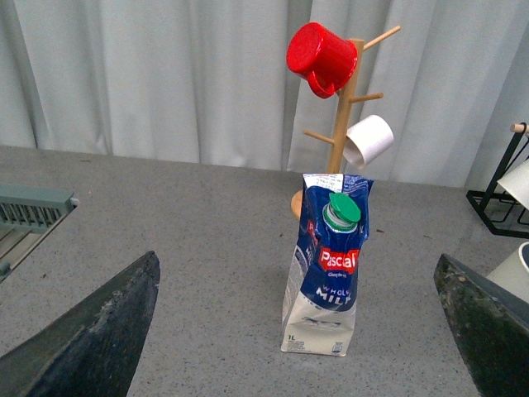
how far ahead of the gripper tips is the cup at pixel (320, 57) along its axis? 0.364 metres or so.
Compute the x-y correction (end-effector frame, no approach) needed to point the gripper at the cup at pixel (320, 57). Move 0.060 metres to the right and 0.021 metres up to align with the cup at pixel (320, 57).
